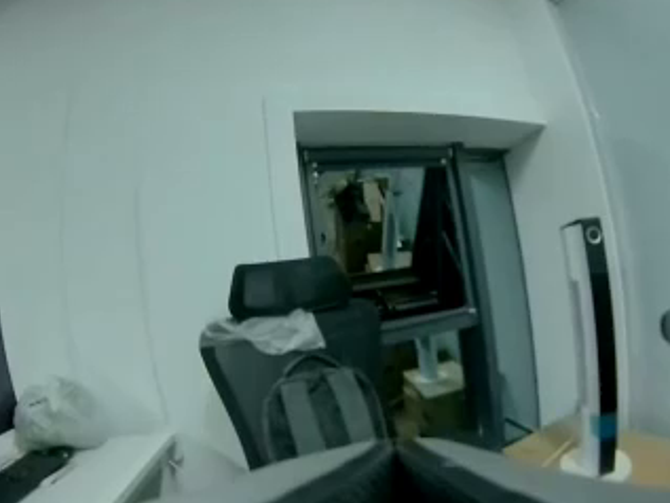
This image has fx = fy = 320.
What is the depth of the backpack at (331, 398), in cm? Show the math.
True size ≈ 26.0 cm
Endpoints: (263, 413), (372, 390)
Apparent size = √((372 - 263)² + (413 - 390)²) = 111 px
Depth = focal length · true size / apparent size = 320 · 26.0 / 111 = 75.0 cm
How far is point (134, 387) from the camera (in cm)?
86.4
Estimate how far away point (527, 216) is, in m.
1.561
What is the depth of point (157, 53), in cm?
89.4
